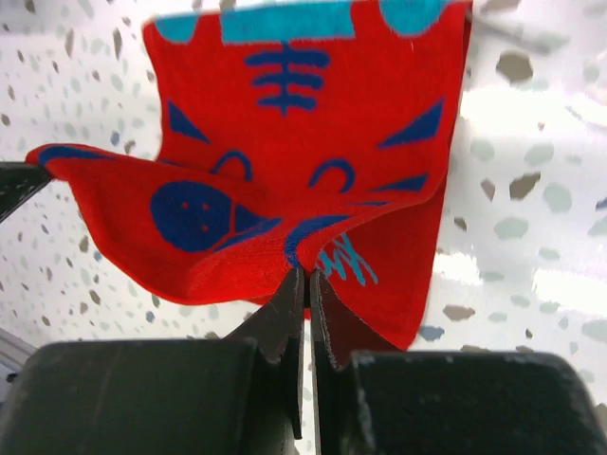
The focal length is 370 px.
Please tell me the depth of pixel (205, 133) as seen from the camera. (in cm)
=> 31.8
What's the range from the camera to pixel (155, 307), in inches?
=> 16.2
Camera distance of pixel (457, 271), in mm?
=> 258
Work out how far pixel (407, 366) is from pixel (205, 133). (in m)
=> 0.317
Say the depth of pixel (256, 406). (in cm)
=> 4.2
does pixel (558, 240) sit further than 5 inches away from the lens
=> Yes
